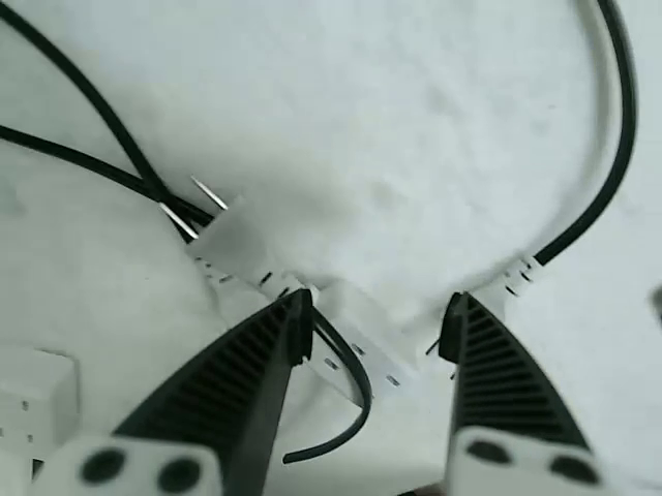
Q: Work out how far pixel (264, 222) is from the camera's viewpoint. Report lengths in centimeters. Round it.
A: Approx. 17 centimeters.
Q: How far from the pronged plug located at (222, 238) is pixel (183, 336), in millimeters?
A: Approx. 68 millimeters.
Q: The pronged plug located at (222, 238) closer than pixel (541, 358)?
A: Yes.
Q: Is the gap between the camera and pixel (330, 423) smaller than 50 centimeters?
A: Yes.
